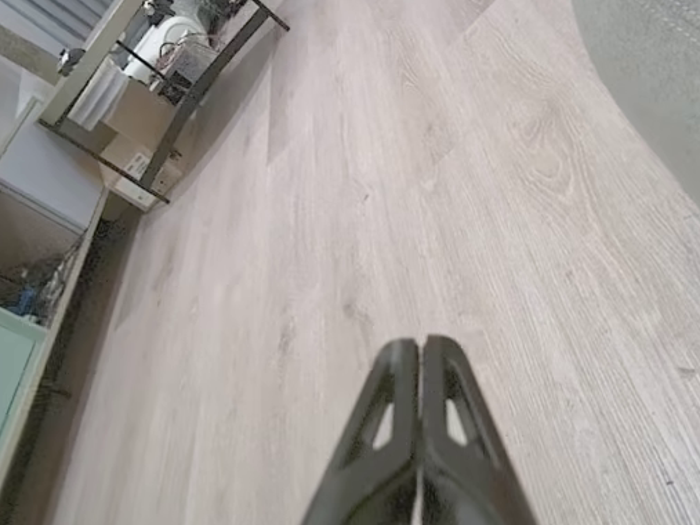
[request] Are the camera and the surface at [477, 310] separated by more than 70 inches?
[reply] nope
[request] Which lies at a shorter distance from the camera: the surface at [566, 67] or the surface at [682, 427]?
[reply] Between the surface at [566, 67] and the surface at [682, 427], the one that comes first in depth is the surface at [682, 427].
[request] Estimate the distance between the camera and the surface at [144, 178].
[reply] The camera sees the surface at [144, 178] at a depth of 95.7 inches.
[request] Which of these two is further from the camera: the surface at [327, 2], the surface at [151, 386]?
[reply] Between the surface at [327, 2] and the surface at [151, 386], the one lying at greater depth is the surface at [327, 2].
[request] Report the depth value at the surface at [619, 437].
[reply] The image puts the surface at [619, 437] at a depth of 24.0 inches.
